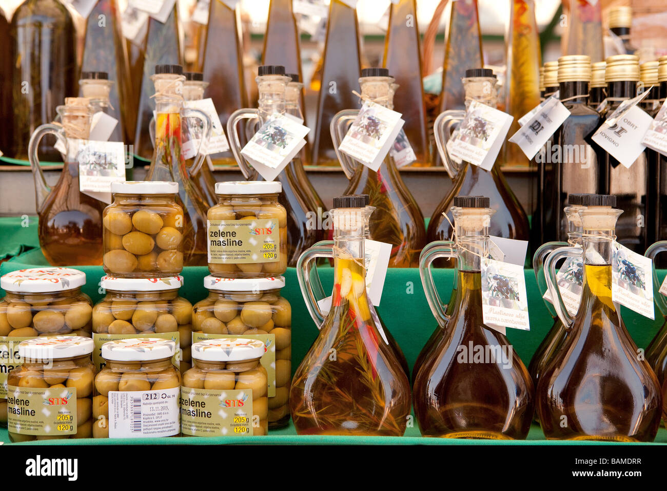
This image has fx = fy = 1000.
As far as I can tell, the jar lid at (141, 283) is 86.9cm from the camera.
The camera sees the clear glass bottle at (457, 375) at a depth of 83.9cm.
The estimated depth of the glass carafe with handle at (597, 351) from the camera is 84.2cm.
